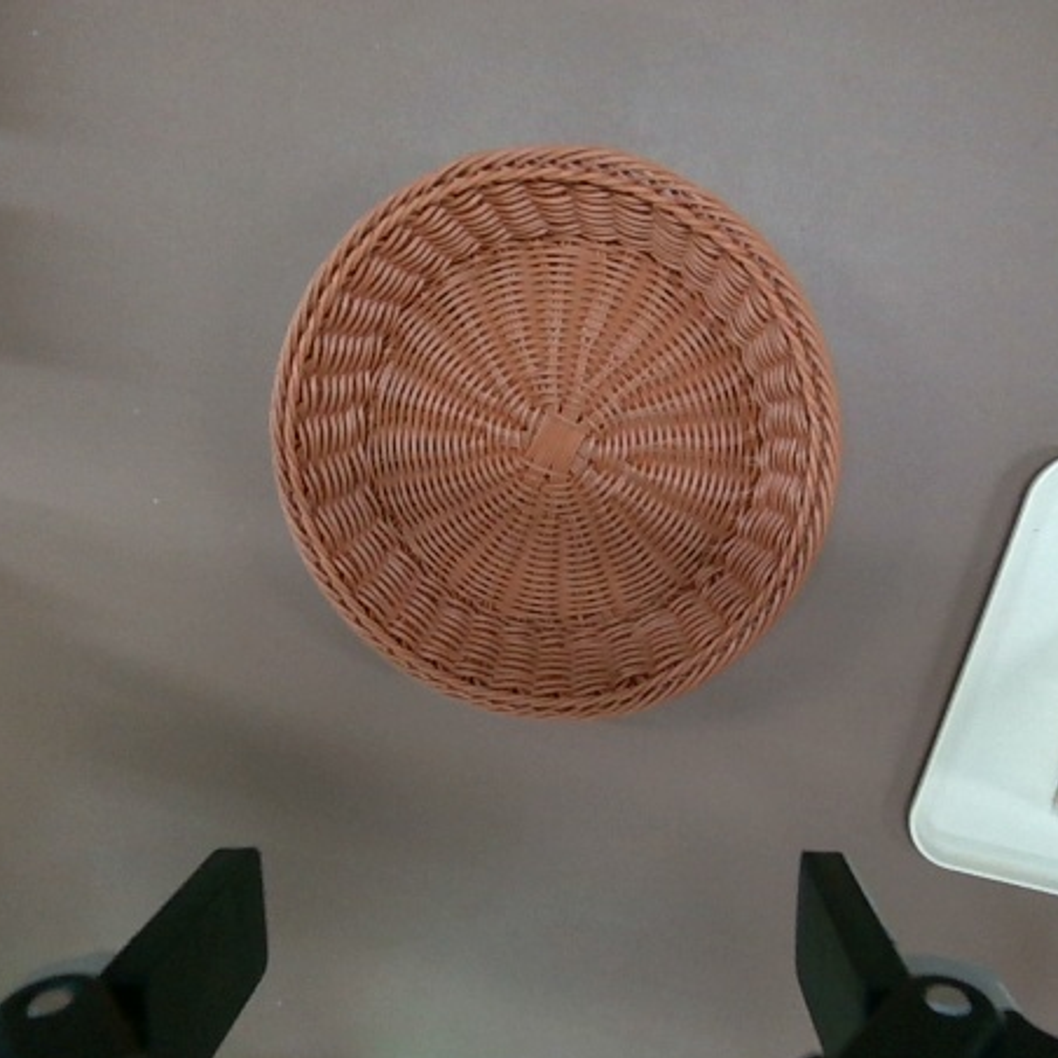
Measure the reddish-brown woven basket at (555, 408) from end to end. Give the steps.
Real span ≈ 28.7 cm
Opposite edges: (554, 148), (554, 715)
Apparent span = 715 − 148 = 567 px
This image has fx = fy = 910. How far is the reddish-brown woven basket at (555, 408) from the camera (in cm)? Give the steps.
Depth = focal length × real span ÷ apparent span = 910 × 28.7 ÷ 567 = 46.1 cm
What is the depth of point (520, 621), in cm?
53.2
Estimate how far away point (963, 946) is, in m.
0.582
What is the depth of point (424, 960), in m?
0.611
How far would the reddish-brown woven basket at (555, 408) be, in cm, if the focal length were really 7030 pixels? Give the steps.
Depth = focal length × real span ÷ apparent span = 7030 × 28.7 ÷ 567 = 355.8 cm
